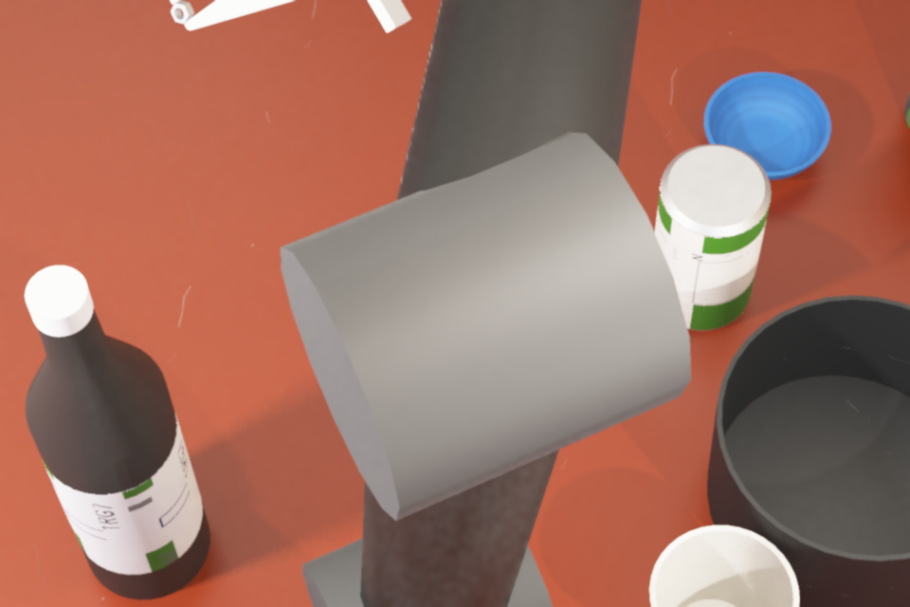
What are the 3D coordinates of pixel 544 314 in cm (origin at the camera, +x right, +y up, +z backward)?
(2.6, -0.3, -61.1)

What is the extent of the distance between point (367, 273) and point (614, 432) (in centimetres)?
69.9

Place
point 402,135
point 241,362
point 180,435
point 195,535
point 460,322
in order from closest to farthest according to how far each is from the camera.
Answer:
point 460,322 → point 180,435 → point 195,535 → point 241,362 → point 402,135

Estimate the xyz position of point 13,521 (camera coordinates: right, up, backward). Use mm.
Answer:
(-271, -133, -1270)

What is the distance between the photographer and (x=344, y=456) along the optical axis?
1288mm

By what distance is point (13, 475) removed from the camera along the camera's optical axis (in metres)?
1.29

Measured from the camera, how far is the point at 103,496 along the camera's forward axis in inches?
43.87

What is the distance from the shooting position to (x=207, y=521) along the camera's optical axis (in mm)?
1253

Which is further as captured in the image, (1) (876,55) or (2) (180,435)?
(1) (876,55)

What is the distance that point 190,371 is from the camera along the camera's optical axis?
1.32 meters

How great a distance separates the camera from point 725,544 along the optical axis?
1.19 metres

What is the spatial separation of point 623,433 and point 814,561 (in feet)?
0.57

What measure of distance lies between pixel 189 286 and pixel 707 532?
0.39 m

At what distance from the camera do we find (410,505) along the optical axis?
0.63 m

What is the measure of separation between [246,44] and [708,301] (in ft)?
1.27

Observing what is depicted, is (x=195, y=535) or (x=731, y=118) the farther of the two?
(x=731, y=118)

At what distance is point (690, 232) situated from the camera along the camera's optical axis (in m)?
1.23
